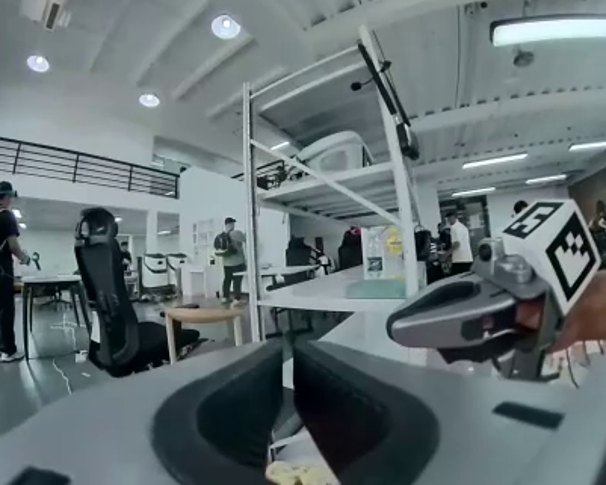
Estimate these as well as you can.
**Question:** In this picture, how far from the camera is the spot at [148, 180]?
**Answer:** In camera coordinates, the spot at [148, 180] has a depth of 5676 millimeters.

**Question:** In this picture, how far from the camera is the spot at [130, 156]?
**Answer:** In camera coordinates, the spot at [130, 156] has a depth of 5126 millimeters.

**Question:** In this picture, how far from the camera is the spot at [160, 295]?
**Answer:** In camera coordinates, the spot at [160, 295] has a depth of 4774 millimeters.

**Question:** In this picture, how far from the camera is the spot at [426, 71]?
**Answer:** In camera coordinates, the spot at [426, 71] has a depth of 1847 millimeters.

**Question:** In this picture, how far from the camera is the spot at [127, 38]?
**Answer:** In camera coordinates, the spot at [127, 38] has a depth of 3146 millimeters.

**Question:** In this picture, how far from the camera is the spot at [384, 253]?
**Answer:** In camera coordinates, the spot at [384, 253] has a depth of 923 millimeters.

